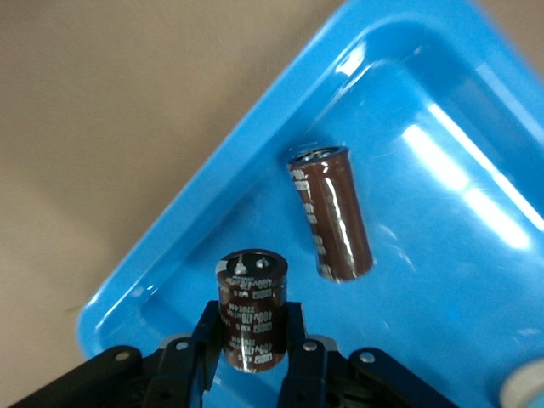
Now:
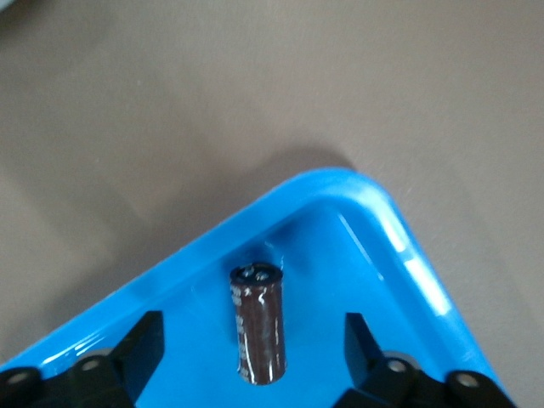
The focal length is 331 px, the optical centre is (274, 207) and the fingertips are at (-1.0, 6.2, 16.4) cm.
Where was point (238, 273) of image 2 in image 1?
[297, 160]
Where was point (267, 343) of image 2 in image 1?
[344, 229]
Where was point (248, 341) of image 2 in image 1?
[324, 230]
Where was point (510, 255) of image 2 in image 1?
out of view
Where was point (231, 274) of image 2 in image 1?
[289, 163]
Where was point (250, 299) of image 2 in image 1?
[315, 178]
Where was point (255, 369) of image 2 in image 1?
[337, 262]
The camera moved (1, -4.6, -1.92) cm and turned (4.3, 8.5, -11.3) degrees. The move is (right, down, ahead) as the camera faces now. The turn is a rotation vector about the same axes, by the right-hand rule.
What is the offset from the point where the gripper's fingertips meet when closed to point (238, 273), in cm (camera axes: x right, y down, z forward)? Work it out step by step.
Match in image 1: (297, 160)
Lens distortion: small
Corrected for the turn = (297, 160) rotated by (-4.3, -8.5, 11.3) degrees = (254, 186)
Shift in y = 186 − 273 = -87 px
Pixels from centre = 186 − 207 = -21 px
Depth = (focal length × move down − pixels from centre × move ahead) ÷ shift = (331 × (-4.6) − (-21) × (-1.92)) ÷ (-87) = (-1522.6 − 40.32) ÷ (-87) = -1562.92 ÷ (-87) = 18.0 cm
Right of the camera = (x − centre x) × depth ÷ focal length = (238 − 274) × 18.0 ÷ 331 = -2.0 cm
Down from the camera = (y − centre y) × depth ÷ focal length = (273 − 207) × 18.0 ÷ 331 = 3.6 cm
Offset = (right, down, depth) − fingertips = (-2.0, 3.6, 18.0) − (-1.0, 6.2, 16.4) = (-1.0, -2.6, 1.6) cm
Between the fingers? no
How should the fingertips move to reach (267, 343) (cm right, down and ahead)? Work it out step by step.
Match in image 1: (344, 229)
Lens distortion: small
Corrected for the turn = (344, 229) rotated by (-4.3, -8.5, 11.3) degrees = (287, 262)
Shift in y = 262 − 343 = -81 px
Pixels from centre = 262 − 207 = 55 px
Depth = (focal length × move down − pixels from centre × move ahead) ÷ shift = (331 × (-4.6) − 55 × (-1.92)) ÷ (-81) = (-1522.6 − (-105.6)) ÷ (-81) = -1417 ÷ (-81) = 17.5 cm
Right of the camera = (x − centre x) × depth ÷ focal length = (267 − 274) × 17.5 ÷ 331 = -0.4 cm
Down from the camera = (y − centre y) × depth ÷ focal length = (343 − 207) × 17.5 ÷ 331 = 7.2 cm
Offset = (right, down, depth) − fingertips = (-0.4, 7.2, 17.5) − (-1.0, 6.2, 16.4) = (0.6, 1.0, 1.1) cm
Between the fingers? maybe
